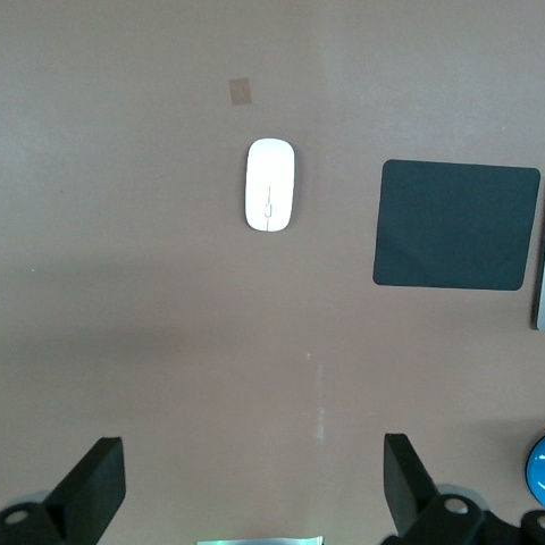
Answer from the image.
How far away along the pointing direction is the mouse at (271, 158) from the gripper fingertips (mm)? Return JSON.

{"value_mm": 386}

